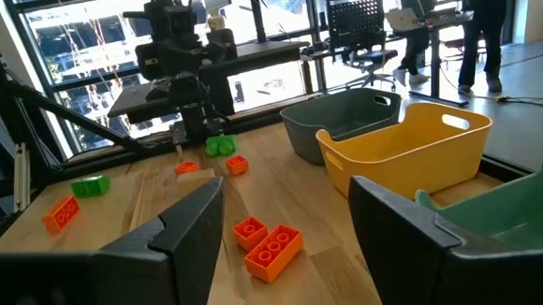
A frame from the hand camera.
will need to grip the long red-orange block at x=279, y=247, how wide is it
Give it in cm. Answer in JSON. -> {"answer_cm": 3.7}
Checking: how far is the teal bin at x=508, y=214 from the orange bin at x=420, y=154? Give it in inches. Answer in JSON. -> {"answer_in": 3.9}
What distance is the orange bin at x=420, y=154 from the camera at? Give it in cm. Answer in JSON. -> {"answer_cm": 34.7}
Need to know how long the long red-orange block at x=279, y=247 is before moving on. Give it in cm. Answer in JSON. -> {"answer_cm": 6.6}
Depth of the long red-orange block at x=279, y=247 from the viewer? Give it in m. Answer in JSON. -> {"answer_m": 0.326}
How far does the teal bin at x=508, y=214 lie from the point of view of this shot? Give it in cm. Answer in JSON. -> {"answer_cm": 30.5}
